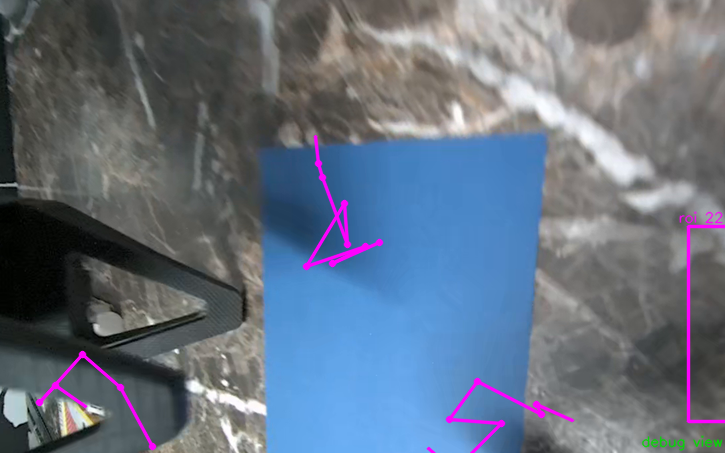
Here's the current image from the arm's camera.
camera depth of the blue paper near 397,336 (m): 0.13
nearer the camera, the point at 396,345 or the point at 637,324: point at 637,324
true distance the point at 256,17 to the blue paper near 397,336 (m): 0.12
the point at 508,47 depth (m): 0.10
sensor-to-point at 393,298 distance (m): 0.13
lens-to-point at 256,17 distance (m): 0.18
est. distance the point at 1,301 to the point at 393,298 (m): 0.13
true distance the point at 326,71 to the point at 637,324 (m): 0.12
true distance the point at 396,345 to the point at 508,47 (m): 0.08
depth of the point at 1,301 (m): 0.17
